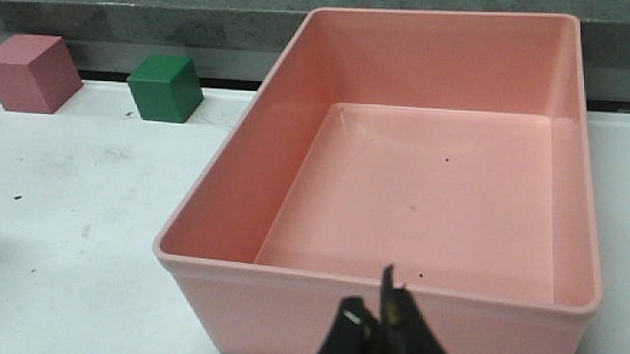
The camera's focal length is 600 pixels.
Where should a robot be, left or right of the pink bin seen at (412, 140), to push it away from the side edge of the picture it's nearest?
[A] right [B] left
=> [A]
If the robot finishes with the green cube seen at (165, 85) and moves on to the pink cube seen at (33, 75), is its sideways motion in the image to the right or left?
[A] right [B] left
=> [B]
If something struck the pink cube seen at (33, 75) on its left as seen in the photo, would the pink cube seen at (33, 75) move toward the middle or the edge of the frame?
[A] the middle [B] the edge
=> [A]
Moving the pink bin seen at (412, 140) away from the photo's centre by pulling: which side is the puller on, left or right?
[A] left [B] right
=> [B]
